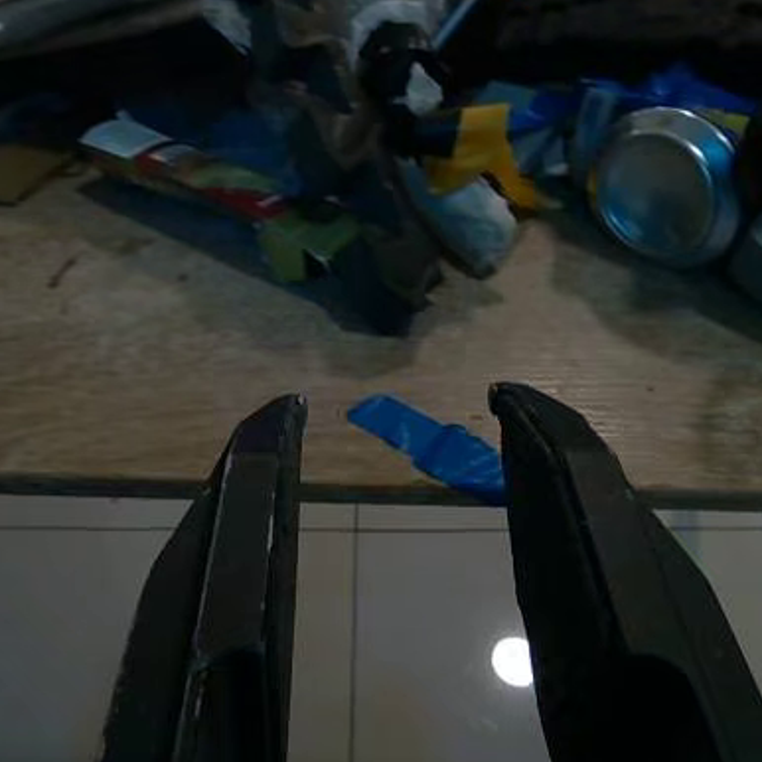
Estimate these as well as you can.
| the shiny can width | 5.6 centimetres |
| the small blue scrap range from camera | 24.5 centimetres |
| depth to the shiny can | 29.9 centimetres |
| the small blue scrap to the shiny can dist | 14.1 centimetres |
